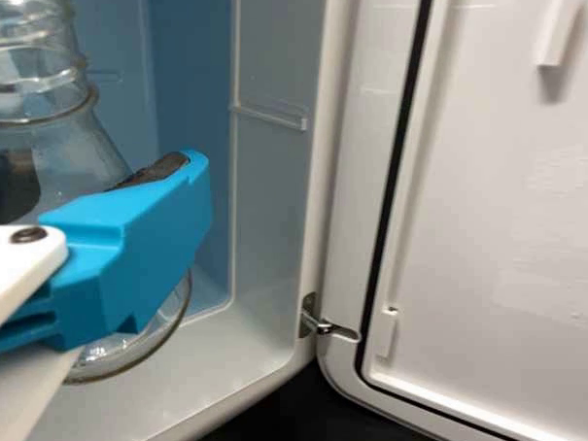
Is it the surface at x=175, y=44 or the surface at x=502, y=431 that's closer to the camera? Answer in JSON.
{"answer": "surface at x=502, y=431"}

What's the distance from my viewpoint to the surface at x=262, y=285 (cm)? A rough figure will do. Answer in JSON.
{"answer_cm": 30}

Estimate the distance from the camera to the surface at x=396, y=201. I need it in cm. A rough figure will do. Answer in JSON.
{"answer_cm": 23}

